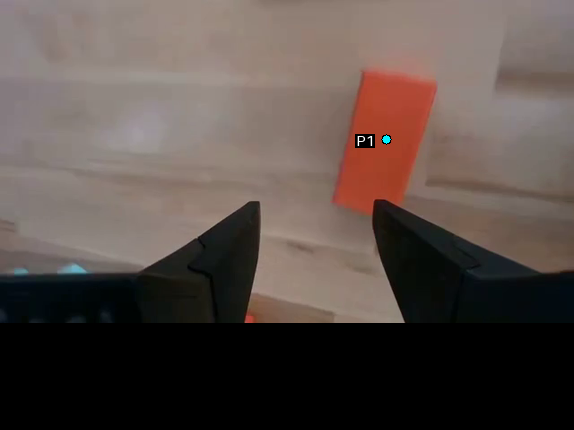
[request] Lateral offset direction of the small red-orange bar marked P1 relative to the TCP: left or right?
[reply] right
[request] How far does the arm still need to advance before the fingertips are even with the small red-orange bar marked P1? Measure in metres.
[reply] approximately 0.026 metres
